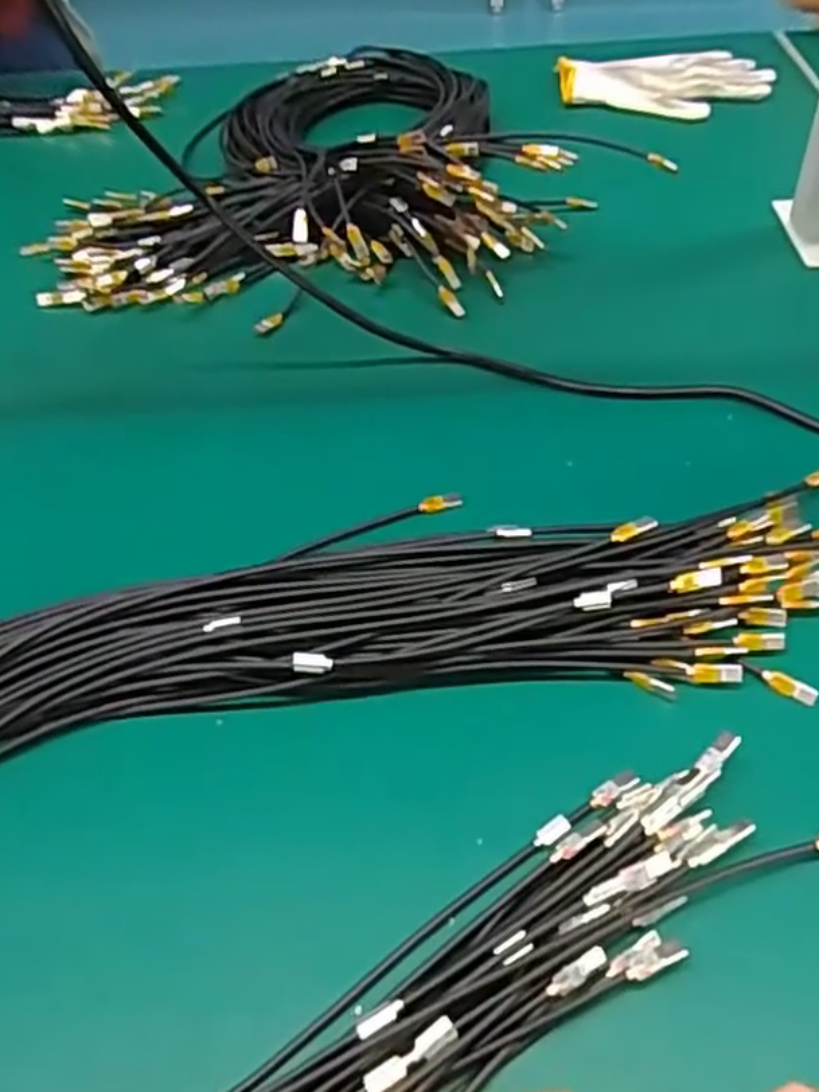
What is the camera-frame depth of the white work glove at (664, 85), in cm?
89.4
